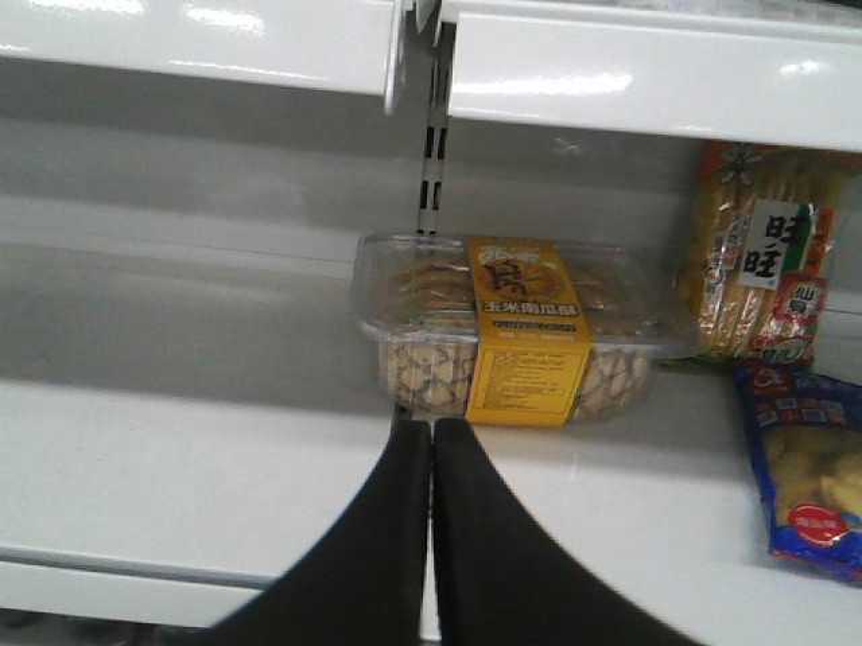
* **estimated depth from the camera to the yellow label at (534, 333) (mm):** 430
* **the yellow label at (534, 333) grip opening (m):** 0.073
